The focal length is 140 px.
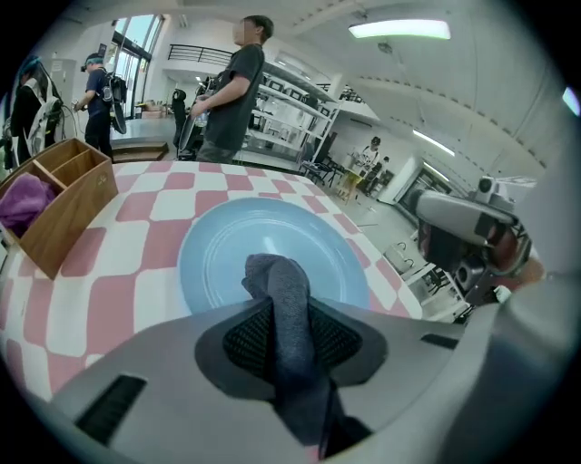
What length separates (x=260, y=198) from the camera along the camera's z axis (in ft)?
0.76

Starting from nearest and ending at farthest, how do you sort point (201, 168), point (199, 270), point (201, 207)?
point (199, 270) < point (201, 207) < point (201, 168)

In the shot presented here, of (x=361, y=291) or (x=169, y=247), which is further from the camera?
(x=361, y=291)

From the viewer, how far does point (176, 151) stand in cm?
193.3

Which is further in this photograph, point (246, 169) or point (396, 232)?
point (396, 232)

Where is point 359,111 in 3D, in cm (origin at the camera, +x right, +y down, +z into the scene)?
(262.6, -444.8, 377.3)

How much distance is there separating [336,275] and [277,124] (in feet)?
20.24

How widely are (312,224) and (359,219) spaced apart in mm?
2961

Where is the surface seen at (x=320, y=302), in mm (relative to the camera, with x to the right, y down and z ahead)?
(23, 52, 92)

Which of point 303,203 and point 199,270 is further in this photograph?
point 303,203

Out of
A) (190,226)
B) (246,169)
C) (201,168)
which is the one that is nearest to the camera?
(190,226)

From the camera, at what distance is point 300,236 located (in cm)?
23.6

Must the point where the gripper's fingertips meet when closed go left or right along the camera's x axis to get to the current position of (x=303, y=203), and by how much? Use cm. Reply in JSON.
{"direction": "right", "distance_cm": 3.2}

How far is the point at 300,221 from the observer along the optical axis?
24.8cm

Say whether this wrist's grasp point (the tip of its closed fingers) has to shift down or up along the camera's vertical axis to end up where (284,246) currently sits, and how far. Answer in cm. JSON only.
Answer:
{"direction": "up", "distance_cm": 2.9}

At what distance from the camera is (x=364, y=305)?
170 mm

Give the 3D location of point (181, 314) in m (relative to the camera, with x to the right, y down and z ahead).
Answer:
(-0.107, 0.083, 0.102)

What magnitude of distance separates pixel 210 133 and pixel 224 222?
789mm

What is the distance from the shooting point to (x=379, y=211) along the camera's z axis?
395.9 centimetres

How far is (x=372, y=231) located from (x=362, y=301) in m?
2.97

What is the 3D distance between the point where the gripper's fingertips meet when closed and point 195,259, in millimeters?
114

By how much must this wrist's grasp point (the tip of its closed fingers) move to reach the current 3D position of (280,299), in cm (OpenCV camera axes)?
(-1.4, -0.5, -2.0)

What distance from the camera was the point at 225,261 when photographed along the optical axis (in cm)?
16.0

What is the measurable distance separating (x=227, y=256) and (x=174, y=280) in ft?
0.23

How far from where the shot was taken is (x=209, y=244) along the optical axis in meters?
0.15

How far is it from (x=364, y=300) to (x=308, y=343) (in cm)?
13.7

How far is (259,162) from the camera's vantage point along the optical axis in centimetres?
263.7
